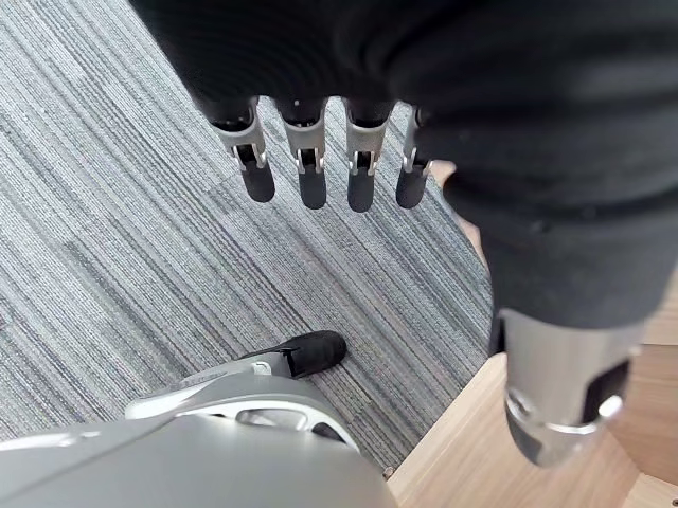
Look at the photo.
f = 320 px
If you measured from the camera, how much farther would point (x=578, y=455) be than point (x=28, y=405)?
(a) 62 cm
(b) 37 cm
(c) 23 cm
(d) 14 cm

(d) 14 cm

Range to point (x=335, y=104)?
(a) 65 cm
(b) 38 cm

(a) 65 cm

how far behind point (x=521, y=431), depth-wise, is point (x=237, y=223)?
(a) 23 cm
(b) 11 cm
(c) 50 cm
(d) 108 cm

(c) 50 cm

